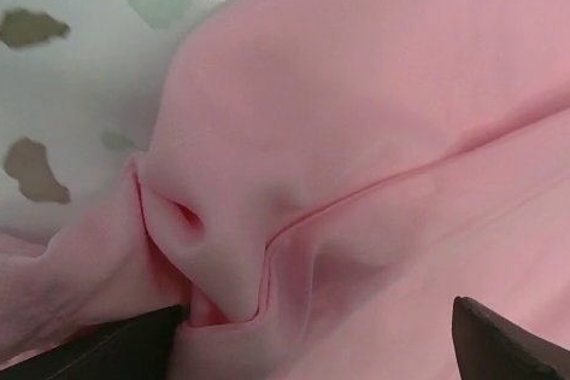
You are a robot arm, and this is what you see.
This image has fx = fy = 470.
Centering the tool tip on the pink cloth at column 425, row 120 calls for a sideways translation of 4 centimeters to the right.
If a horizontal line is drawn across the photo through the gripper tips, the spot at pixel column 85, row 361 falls below it.
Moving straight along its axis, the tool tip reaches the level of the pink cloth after 5 centimeters.
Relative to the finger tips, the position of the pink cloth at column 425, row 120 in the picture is higher.
